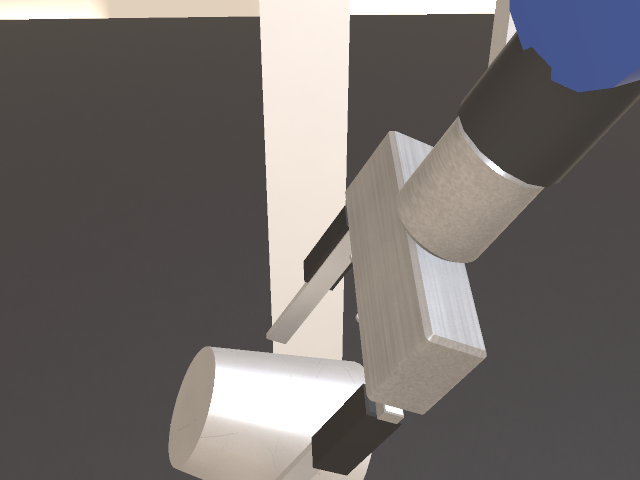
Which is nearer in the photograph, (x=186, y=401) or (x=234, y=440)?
(x=234, y=440)

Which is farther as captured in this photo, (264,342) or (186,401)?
(264,342)

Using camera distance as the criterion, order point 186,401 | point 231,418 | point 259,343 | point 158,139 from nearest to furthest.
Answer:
point 231,418 → point 186,401 → point 259,343 → point 158,139

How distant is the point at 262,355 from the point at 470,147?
0.571 ft

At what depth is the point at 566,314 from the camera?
6.800 feet

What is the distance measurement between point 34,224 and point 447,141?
7.717 feet

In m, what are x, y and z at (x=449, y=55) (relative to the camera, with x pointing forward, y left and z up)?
(3.713, -0.607, 0.865)

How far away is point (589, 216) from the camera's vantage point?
248.9 cm

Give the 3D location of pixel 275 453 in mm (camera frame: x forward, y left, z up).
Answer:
(370, 21, -100)

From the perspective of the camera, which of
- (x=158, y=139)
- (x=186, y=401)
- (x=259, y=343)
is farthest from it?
(x=158, y=139)

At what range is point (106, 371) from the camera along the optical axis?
188.6 centimetres

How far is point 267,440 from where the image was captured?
1.209 feet

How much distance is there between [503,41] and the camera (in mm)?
2883

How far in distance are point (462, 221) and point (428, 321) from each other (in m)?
0.039

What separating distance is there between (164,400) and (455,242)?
63.41 inches

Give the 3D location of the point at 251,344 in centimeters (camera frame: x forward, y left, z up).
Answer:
(197.0, 17.0, -26.0)

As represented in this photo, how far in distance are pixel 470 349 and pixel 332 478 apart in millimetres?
136

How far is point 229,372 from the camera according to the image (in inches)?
14.76

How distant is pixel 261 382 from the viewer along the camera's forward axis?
37.7cm

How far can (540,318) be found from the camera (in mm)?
2058

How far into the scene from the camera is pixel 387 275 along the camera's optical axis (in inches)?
12.04

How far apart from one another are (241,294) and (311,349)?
42.04 inches
